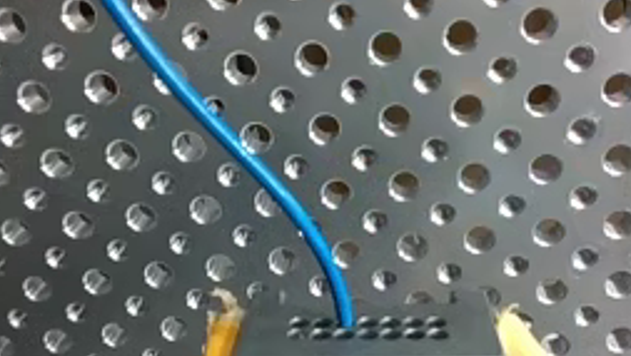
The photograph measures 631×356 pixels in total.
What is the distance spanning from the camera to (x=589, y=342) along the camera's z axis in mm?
230

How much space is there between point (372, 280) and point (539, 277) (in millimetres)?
51

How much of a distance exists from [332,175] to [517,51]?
2.43 inches

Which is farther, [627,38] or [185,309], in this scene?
[185,309]

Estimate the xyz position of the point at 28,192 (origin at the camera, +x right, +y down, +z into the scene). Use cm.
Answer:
(-8.6, 0.5, 23.3)

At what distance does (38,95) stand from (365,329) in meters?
0.147

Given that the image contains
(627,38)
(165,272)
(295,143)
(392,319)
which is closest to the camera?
(392,319)

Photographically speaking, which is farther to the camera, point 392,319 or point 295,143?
point 295,143

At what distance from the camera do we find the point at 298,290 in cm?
23.5

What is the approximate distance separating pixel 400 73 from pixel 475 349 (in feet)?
0.356

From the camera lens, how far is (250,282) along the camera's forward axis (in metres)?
0.236

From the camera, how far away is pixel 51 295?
24.5 cm

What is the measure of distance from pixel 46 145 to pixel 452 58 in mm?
120

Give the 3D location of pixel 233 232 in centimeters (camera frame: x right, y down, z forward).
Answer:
(-2.5, 1.7, 23.0)

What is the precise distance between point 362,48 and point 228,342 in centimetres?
10.3

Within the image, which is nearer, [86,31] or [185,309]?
[86,31]

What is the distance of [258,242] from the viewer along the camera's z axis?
23.0 cm

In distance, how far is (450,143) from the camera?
212 mm

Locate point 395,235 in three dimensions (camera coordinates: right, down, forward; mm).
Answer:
(24, 17, 224)

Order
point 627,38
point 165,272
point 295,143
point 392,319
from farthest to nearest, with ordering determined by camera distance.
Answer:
point 165,272, point 295,143, point 627,38, point 392,319

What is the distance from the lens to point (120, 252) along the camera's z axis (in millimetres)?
239

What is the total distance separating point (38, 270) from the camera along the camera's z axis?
0.795ft

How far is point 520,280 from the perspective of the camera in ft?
0.738
